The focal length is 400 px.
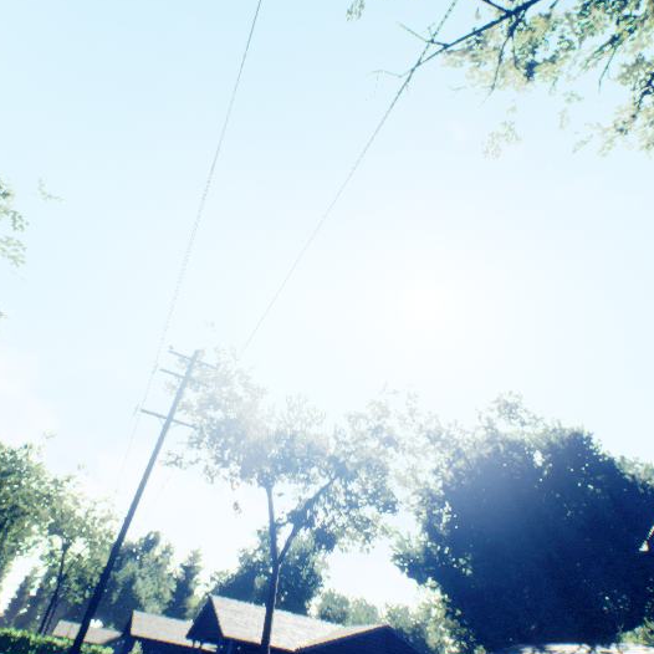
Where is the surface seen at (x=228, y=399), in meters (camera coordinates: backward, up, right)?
(-23.72, -4.31, -6.04)

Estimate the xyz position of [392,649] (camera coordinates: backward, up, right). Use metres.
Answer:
(-27.21, -20.95, 4.08)

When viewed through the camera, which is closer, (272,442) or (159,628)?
(272,442)

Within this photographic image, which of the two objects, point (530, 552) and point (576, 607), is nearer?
point (576, 607)

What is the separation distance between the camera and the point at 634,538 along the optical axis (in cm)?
4016

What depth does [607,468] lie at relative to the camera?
38049 mm

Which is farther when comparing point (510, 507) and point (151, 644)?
point (151, 644)

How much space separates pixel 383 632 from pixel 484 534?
18.3 m

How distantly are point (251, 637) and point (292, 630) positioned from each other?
13.4 feet

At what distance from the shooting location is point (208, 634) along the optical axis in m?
27.7

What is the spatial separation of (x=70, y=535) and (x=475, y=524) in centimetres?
7826

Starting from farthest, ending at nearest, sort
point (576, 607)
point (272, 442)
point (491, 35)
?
point (576, 607)
point (272, 442)
point (491, 35)

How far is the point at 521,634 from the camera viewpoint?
35753 mm

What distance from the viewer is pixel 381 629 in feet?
90.4

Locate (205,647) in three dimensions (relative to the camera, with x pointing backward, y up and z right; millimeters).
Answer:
(-44366, -34843, -13491)

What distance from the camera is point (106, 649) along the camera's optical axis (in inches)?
2540

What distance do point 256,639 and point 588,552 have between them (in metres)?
29.1

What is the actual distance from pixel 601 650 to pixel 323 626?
20.1 meters

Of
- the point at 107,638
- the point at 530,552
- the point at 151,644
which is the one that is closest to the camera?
the point at 530,552

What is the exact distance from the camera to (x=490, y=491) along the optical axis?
1587 inches

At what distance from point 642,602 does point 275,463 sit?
33.1 metres

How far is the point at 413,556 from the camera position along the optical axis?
142 ft

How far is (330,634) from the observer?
27.5 m
